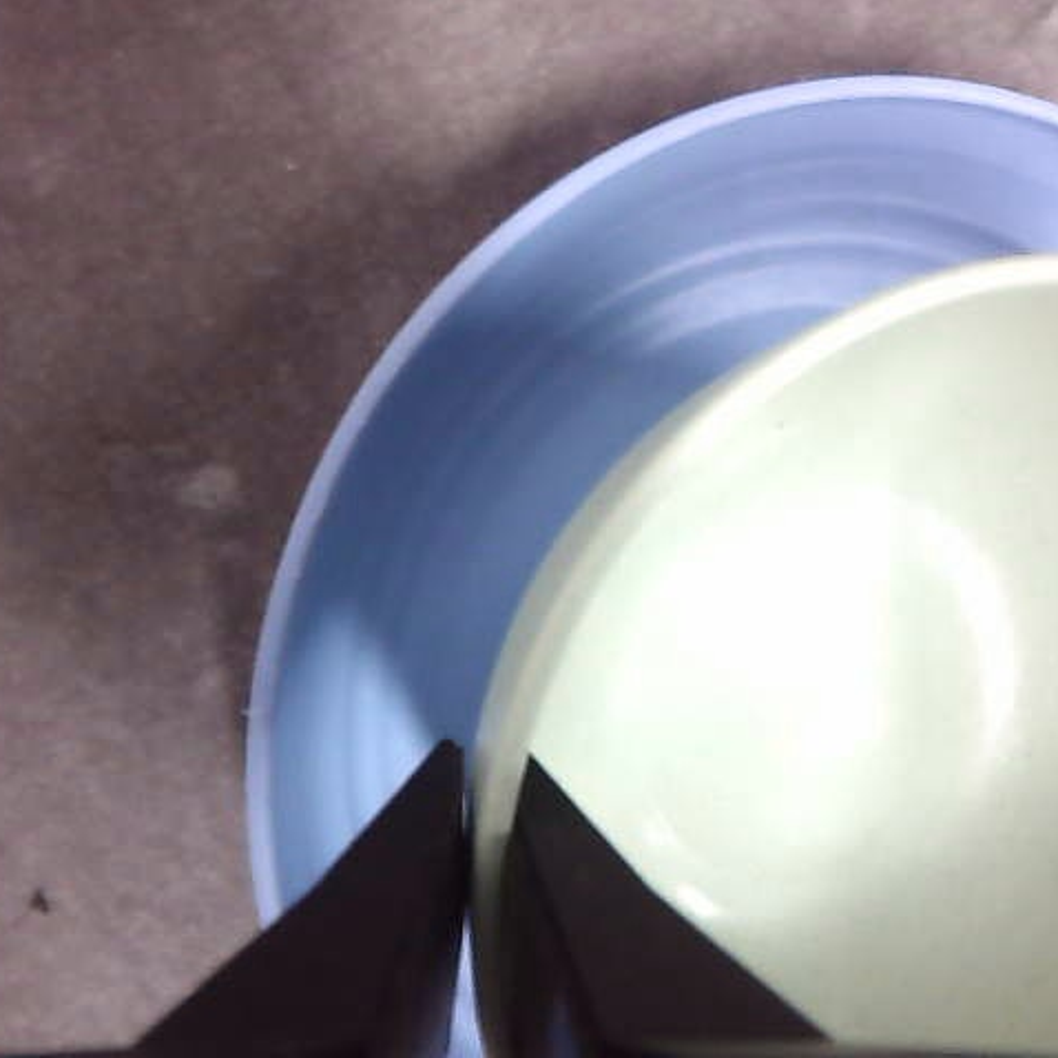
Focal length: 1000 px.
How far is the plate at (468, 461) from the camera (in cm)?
15.8
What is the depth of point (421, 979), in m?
0.09
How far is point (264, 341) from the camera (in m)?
0.16
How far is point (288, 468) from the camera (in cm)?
16.4
